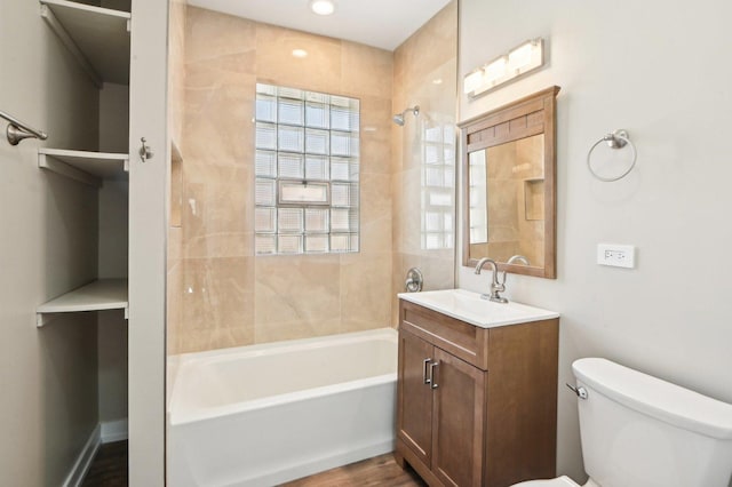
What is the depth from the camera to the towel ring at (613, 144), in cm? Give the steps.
Edges: (616, 130), (615, 181)
True size across the view ≈ 19.7 cm
Apparent size = √((616 − 615)² + (181 − 130)²) = 51 px
Focal length ≈ 370 px
Depth = focal length × true size / apparent size = 370 × 19.7 / 51 = 142.9 cm
